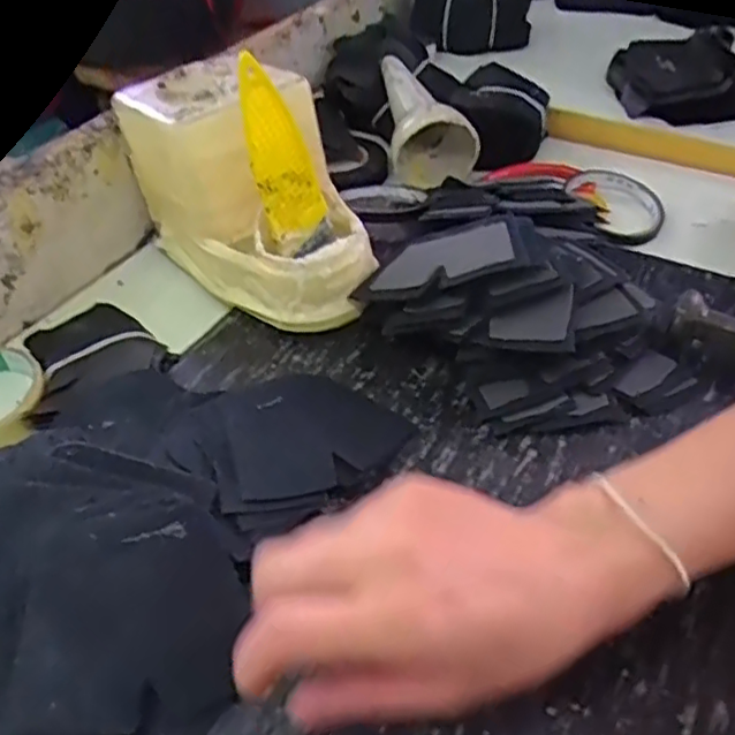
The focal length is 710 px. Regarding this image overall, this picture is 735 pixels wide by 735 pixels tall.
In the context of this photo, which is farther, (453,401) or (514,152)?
(514,152)

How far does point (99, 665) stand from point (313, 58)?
1.798 ft

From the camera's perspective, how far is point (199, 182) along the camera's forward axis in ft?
1.425

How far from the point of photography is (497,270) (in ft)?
1.238

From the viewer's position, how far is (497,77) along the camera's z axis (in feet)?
2.001

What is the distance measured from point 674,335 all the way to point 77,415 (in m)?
0.343

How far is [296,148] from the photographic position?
16.35 inches

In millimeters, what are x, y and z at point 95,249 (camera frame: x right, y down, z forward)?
(-201, -87, 521)

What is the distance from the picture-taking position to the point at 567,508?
273 mm

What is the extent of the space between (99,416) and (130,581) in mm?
121

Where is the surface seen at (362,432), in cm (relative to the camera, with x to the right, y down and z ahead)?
(-0.3, 3.5, 37.8)

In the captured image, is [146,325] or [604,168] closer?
[146,325]

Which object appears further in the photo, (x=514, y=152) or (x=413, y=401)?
(x=514, y=152)

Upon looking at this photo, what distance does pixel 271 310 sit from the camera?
0.438 metres

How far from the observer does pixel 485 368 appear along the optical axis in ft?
1.298

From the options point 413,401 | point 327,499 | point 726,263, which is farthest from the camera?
point 726,263

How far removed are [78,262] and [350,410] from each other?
10.08 inches

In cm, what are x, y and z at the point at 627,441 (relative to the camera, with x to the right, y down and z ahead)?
(13.9, 4.0, 37.8)

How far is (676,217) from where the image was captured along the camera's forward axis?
57.0 cm

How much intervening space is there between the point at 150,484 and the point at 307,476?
74 millimetres

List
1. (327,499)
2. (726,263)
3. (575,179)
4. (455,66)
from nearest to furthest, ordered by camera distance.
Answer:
1. (327,499)
2. (726,263)
3. (575,179)
4. (455,66)

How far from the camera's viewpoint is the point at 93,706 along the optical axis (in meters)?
0.268

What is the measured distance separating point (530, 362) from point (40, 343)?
1.034 feet
